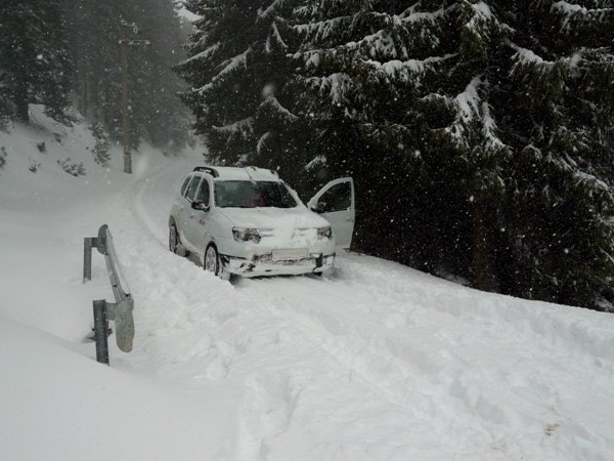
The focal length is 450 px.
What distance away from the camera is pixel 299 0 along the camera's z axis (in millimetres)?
15481

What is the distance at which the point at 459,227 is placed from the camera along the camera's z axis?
1084 centimetres

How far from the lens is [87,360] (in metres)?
3.73

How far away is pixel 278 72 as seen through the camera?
16152 millimetres

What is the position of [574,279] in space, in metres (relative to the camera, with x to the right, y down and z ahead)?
(6.09, 1.11, 10.50)

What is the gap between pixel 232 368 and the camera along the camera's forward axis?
4.37m

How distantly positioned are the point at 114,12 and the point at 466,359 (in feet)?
142

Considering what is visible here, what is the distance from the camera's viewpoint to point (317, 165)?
12.8m

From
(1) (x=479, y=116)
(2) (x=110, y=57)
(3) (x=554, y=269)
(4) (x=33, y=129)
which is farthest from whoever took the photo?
(2) (x=110, y=57)

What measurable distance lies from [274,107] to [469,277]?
8598 mm

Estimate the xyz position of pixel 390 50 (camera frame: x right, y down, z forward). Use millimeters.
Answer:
(1558, -3366, 8553)

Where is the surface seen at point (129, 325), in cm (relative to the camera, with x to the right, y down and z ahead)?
(-155, 82, 392)

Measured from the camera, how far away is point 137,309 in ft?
20.7

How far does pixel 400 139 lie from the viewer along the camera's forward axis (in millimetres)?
8684

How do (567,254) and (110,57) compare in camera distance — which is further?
(110,57)

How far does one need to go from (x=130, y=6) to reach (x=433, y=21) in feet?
134

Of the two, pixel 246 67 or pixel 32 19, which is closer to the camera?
pixel 246 67

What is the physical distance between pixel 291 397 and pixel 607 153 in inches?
335

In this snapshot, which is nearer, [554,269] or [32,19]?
[554,269]

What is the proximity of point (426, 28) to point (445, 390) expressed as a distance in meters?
6.93

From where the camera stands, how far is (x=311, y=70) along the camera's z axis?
9.39 meters

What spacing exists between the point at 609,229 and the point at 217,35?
1408 centimetres

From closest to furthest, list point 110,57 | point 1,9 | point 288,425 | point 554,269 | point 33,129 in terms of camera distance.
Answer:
point 288,425 → point 554,269 → point 1,9 → point 33,129 → point 110,57
